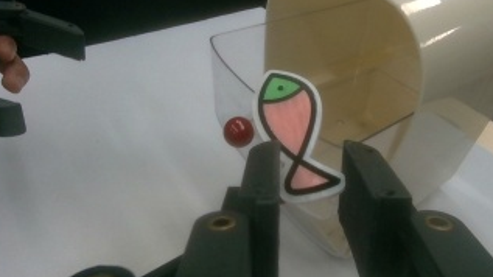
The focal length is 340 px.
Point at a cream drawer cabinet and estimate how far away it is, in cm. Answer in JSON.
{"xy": [450, 44], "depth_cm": 16.1}
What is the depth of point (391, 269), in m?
0.08
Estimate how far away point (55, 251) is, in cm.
27.1
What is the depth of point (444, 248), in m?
0.06
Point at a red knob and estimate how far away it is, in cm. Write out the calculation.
Pixel: (238, 131)
Opposite edges: (238, 117), (238, 147)
Apparent span = 147 − 117 = 30 px
Actual span ≈ 1.6 cm
Distance = focal length × actual span / apparent span = 340 × 1.6 / 30 = 18.1 cm
